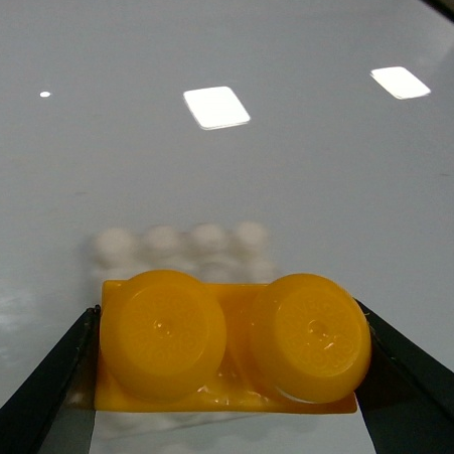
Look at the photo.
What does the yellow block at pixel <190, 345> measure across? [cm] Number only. 2.7
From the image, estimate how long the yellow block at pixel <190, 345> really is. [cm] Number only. 5.5
